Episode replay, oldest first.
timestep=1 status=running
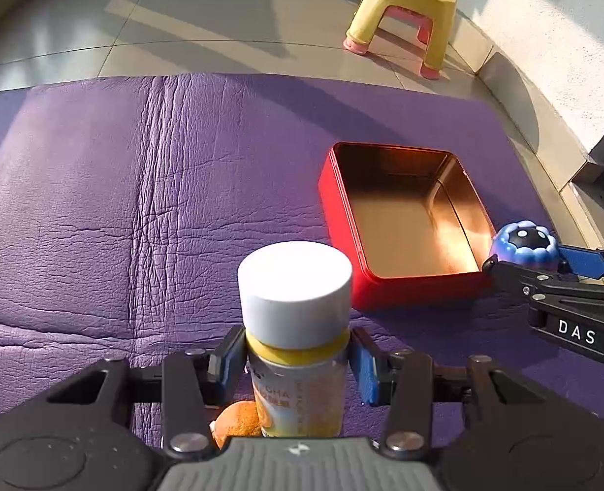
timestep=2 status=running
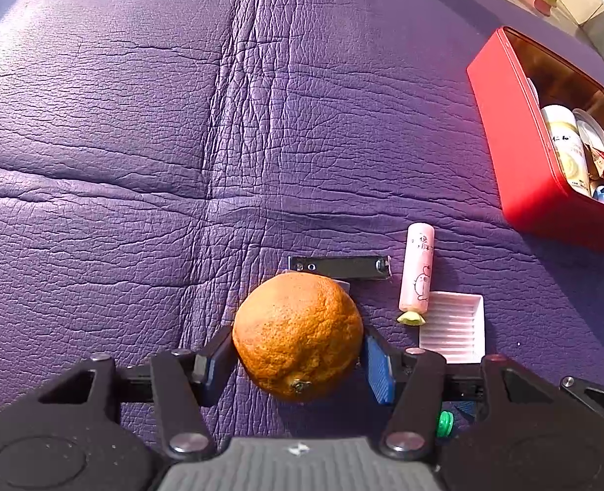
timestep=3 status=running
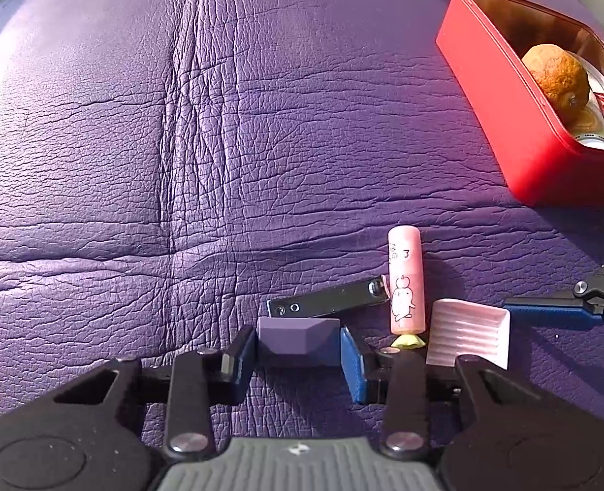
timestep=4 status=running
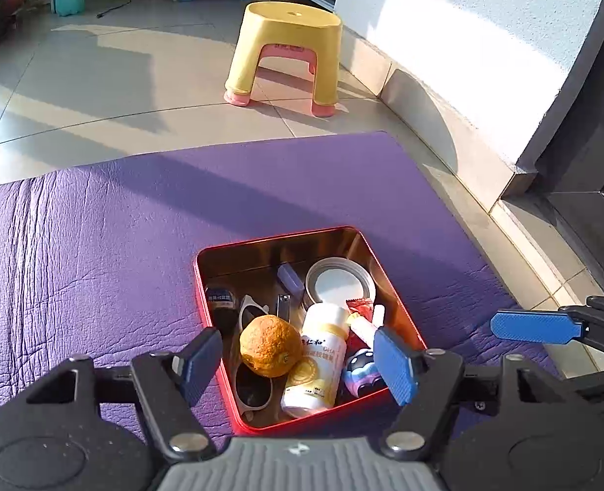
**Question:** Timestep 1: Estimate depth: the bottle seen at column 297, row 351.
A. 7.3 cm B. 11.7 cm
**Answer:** B

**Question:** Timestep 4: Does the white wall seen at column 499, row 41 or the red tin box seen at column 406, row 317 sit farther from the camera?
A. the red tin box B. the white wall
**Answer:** B

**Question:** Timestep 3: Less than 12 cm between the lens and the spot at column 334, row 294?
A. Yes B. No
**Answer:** B

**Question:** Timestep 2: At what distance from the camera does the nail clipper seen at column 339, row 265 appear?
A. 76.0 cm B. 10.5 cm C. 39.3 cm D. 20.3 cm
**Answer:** D

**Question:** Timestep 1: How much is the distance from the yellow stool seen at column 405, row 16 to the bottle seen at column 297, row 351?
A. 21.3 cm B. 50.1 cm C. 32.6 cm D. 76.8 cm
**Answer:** D

